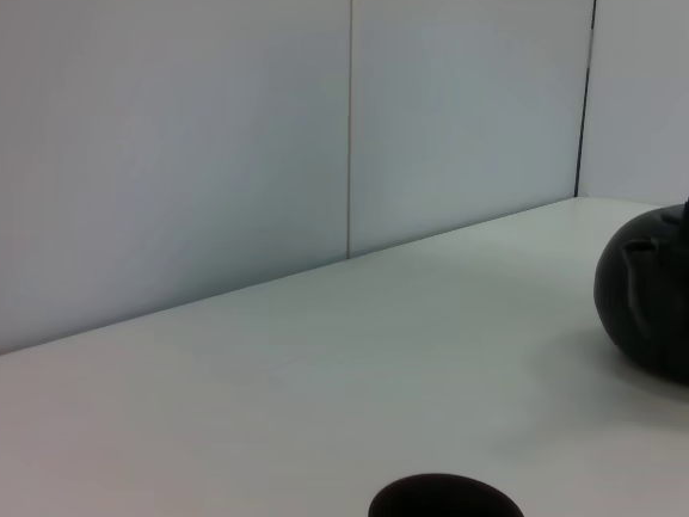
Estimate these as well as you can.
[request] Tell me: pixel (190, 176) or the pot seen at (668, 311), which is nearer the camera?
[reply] The pot seen at (668, 311).
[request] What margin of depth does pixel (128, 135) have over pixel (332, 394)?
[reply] Approx. 9.7 cm.
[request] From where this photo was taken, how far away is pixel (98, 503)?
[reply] Approx. 29.9 cm.
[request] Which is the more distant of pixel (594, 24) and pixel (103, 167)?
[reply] Pixel (594, 24).
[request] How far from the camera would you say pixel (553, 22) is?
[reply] Approx. 81.6 cm.
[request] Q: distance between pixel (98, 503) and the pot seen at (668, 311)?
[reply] Approx. 27.9 cm.
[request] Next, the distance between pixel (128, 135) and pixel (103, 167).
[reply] Approx. 2.8 cm.
